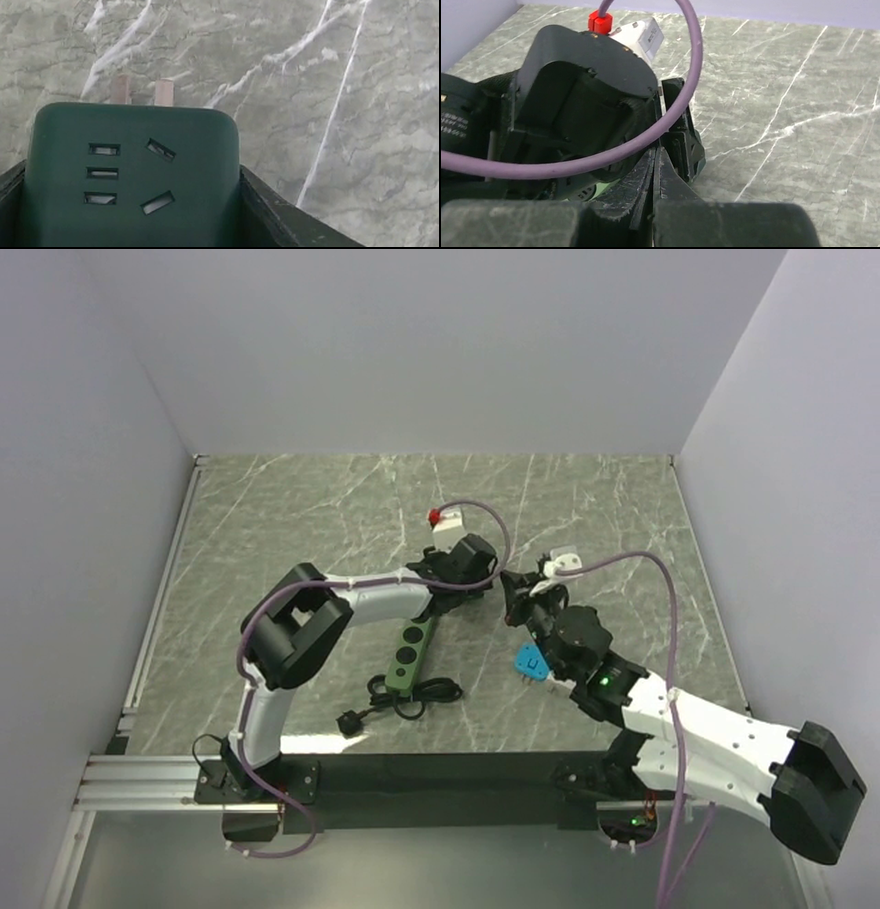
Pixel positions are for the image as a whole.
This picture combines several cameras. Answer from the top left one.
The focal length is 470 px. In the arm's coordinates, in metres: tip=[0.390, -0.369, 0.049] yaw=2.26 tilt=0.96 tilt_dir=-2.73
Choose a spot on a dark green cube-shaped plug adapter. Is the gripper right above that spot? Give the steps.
Dark green cube-shaped plug adapter: pixel (132, 186)
Spot straight below the gripper: (135, 172)
Gap right in the image ≈ -0.011 m
Gap up in the image ≈ 0.000 m
Image right, in the arm's axes = (cos(yaw), sin(yaw)) = (cos(2.26), sin(2.26)) = (-0.636, 0.772)
Image up, in the arm's axes = (-sin(yaw), cos(yaw)) = (-0.772, -0.636)
Move = gap right * image right + gap up * image up = -0.011 * (-0.636, 0.772) + 0.000 * (-0.772, -0.636) = (0.007, -0.008) m
Goal = tip + move = (0.390, -0.369) + (0.007, -0.008) = (0.397, -0.377) m
Distance to move = sqrt(0.007^2 + (-0.008)^2) = 0.011 m
Lined up (within 0.02 m)? 0.011 < 0.02, so yes
